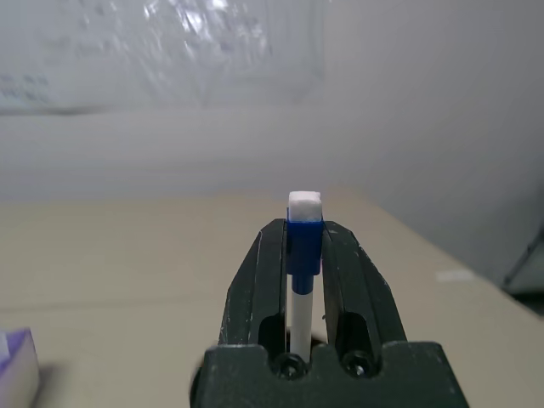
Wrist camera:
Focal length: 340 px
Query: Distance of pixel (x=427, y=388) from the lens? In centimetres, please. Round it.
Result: 6
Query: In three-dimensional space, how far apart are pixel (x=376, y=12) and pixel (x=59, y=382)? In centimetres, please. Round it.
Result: 138
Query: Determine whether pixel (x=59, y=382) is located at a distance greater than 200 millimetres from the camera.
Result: Yes
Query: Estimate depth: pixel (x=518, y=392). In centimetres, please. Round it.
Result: 30
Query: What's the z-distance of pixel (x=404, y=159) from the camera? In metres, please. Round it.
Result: 1.40
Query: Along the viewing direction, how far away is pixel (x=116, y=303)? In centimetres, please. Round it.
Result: 46
